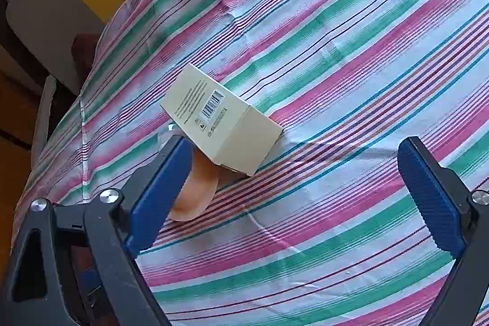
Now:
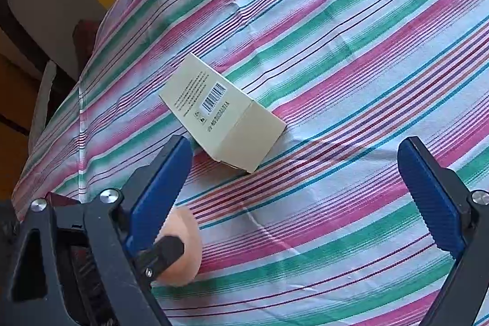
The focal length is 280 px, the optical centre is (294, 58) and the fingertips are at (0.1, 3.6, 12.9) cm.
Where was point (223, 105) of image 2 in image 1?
[222, 111]
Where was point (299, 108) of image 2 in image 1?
[294, 112]
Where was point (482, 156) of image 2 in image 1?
[472, 151]
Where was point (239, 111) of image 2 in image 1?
[237, 117]
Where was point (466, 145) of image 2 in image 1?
[456, 141]
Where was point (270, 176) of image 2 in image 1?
[269, 179]
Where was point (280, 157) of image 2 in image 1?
[278, 160]
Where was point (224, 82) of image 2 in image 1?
[222, 90]
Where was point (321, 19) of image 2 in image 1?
[313, 27]
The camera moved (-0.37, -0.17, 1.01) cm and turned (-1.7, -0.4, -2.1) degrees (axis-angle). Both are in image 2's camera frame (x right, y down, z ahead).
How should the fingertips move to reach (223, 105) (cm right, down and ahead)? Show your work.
Same point in image 1: (222, 111)
Lens distortion: small
With the camera's turn undone = (222, 111) rotated by (1.7, 0.4, 2.1) degrees = (223, 100)
Disparity in y = 100 - 105 = -5 px, too small to triangulate
Depth by eye ≈ 19.0 cm
Right of the camera = (x - centre x) · depth / focal length = (223 - 294) · 19.0 / 280 = -4.8 cm
Down from the camera = (y - centre y) · depth / focal length = (105 - 58) · 19.0 / 280 = 3.2 cm
From the fingertips = (right, down, depth) - fingertips = (-4.8, 3.2, 19.0) - (0.1, 3.6, 12.9) = (-4.9, -0.4, 6.1) cm
If I closed now, would that point be between the fingertips? no
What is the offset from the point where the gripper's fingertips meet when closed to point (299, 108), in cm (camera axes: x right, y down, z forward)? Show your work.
Same point in image 1: (294, 112)
Lens distortion: small
With the camera's turn undone = (294, 112) rotated by (1.7, 0.4, 2.1) degrees = (294, 103)
Disparity in x = 294 - 299 = -5 px, too small to triangulate
Depth by eye ≈ 22.2 cm
Right of the camera = (x - centre x) · depth / focal length = (299 - 294) · 22.2 / 280 = 0.4 cm
Down from the camera = (y - centre y) · depth / focal length = (108 - 58) · 22.2 / 280 = 4.0 cm
From the fingertips = (right, down, depth) - fingertips = (0.4, 4.0, 22.2) - (0.1, 3.6, 12.9) = (0.3, 0.4, 9.3) cm
If I closed now, would that point be between the fingertips? no
